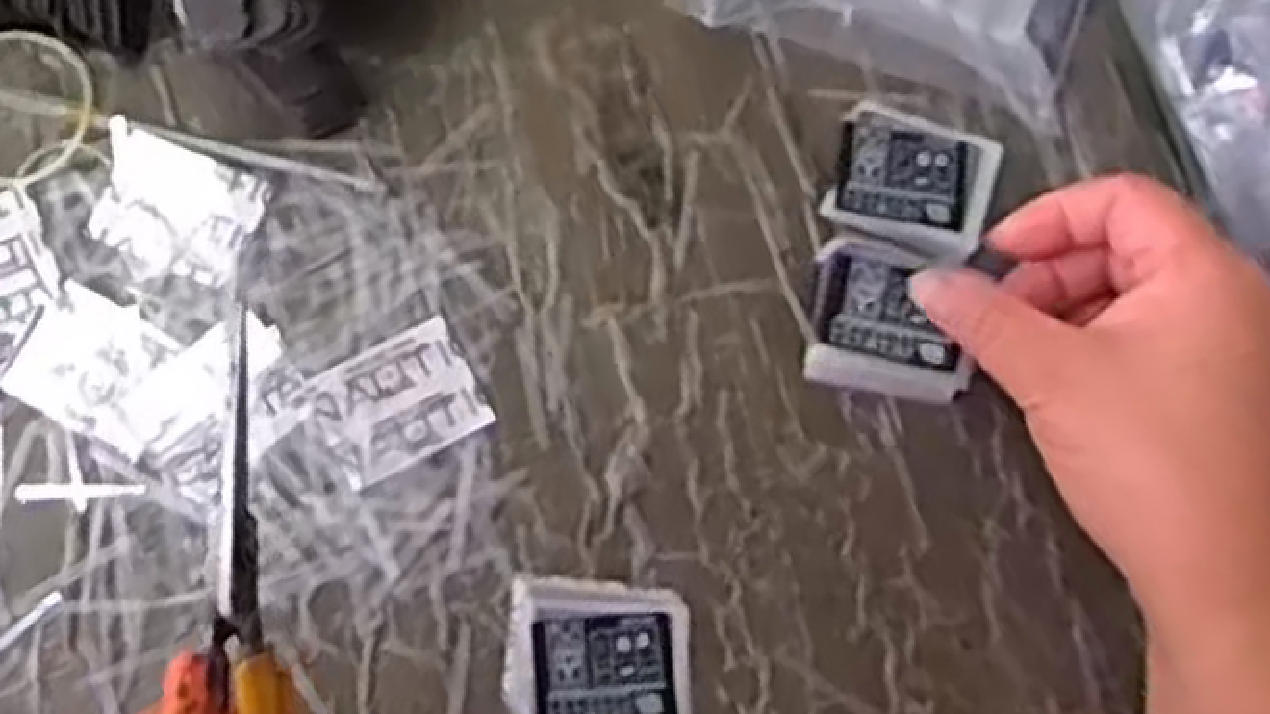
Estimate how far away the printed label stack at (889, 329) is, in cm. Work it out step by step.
Endpoints: (803, 364), (974, 364)
True span ~ 5.2 cm
Span in the image = 974 - 803 = 171 px
Focal length ~ 1460 px
Distance = focal length * true span / span in the image = 1460 * 5.2 / 171 = 44.4 cm
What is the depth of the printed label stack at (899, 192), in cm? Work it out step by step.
Endpoints: (837, 158), (990, 207)
True span ~ 5.1 cm
Span in the image = sqrt((990 - 837)**2 + (207 - 158)**2) = 161 px
Distance = focal length * true span / span in the image = 1460 * 5.1 / 161 = 46.2 cm
